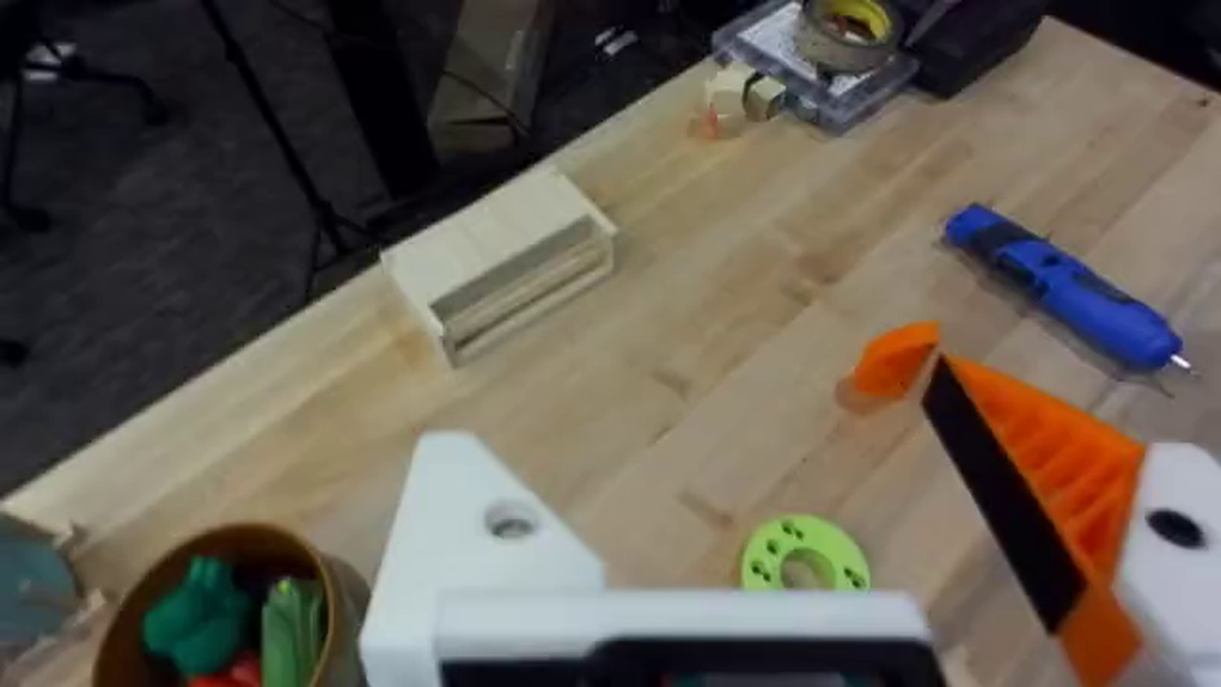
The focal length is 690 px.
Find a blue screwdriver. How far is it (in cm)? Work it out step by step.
Location: (1113, 321)
Edge pixels: (1056, 317), (1088, 267)
Size in the image = √((1088 - 1056)² + (317 - 267)²) = 59 px
Real size ≈ 4.8 cm
Depth = focal length × real size / size in the image = 690 × 4.8 / 59 = 56.1 cm
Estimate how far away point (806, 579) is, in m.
0.496
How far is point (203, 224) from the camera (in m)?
1.934
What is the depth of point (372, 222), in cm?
182.4
